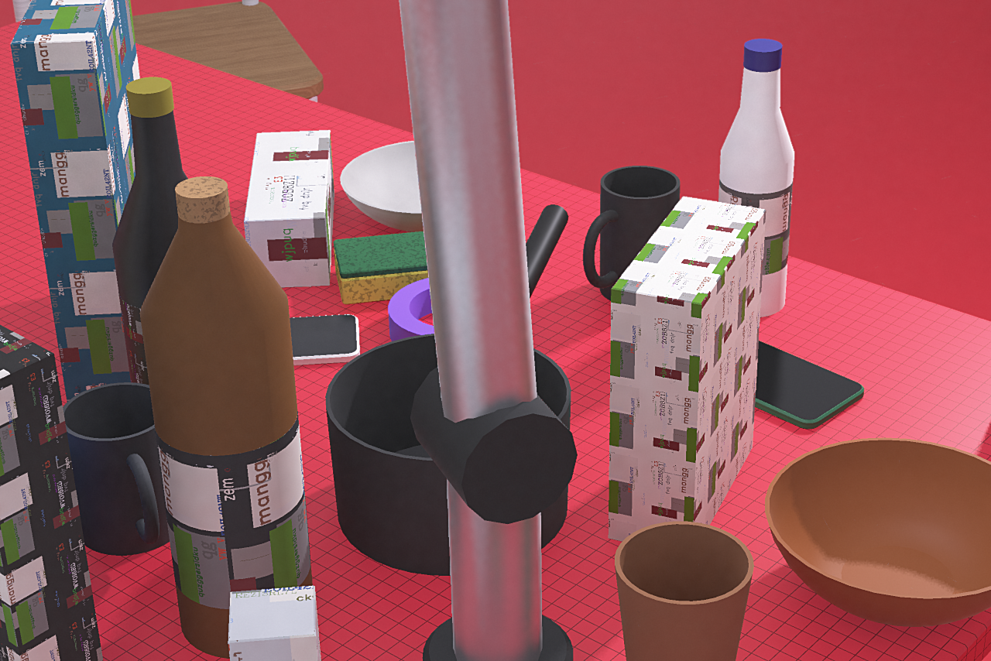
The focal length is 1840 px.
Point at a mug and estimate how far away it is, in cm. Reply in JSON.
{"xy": [627, 220], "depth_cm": 153.6}
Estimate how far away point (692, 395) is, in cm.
119.9
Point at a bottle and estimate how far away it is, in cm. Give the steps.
Position in the image: (224, 417)
Opposite edges: (154, 425), (297, 406)
Span in the image = √((297 - 154)² + (425 - 406)²) = 144 px
Real span ≈ 8.6 cm
Distance = focal length · real span / span in the image = 1840 · 8.6 / 144 = 109.9 cm
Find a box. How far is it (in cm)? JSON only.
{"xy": [684, 365], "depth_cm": 119.0}
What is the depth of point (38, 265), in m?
1.665
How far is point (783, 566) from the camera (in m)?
1.250
